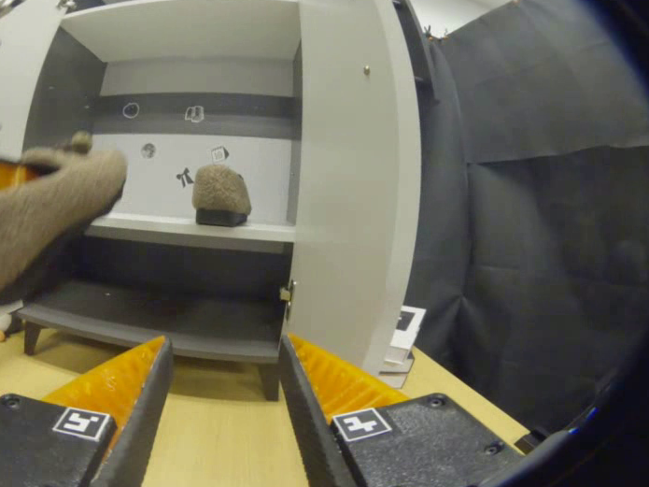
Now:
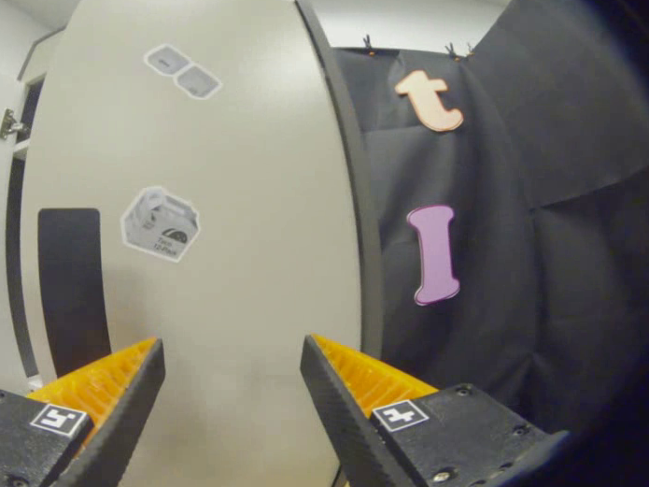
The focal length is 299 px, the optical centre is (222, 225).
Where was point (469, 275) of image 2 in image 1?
hidden
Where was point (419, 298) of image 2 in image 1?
hidden
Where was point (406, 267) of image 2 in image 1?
hidden
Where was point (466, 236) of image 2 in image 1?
hidden
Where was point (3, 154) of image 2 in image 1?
[53, 19]
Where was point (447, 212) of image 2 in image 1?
hidden
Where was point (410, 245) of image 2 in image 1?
hidden
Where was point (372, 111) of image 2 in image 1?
hidden
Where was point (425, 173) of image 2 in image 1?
hidden
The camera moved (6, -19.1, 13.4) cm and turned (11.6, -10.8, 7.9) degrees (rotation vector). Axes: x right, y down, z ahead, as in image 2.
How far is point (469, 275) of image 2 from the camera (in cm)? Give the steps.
In image 1: hidden, so can't triangulate
Depth ≈ 61.9 cm
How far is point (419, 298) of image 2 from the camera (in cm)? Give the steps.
In image 1: hidden, so can't triangulate
Depth ≈ 65.1 cm
